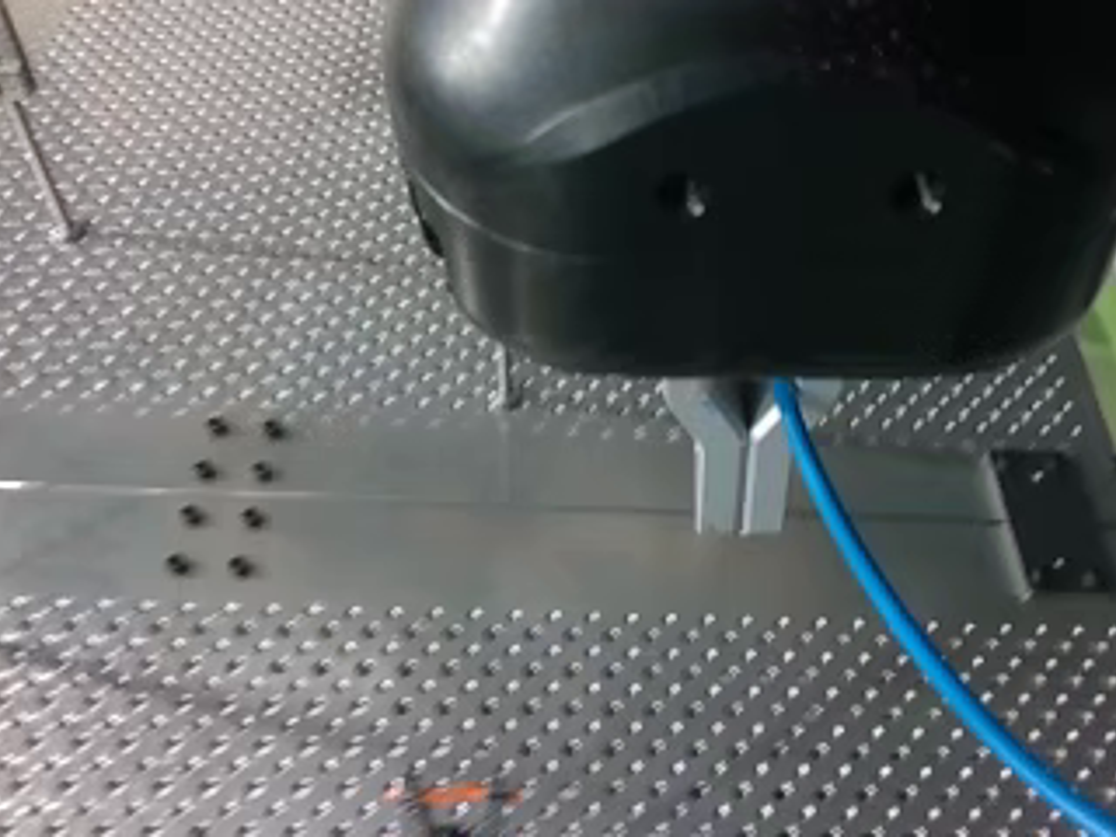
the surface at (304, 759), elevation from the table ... 0 centimeters
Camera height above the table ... 49 centimeters
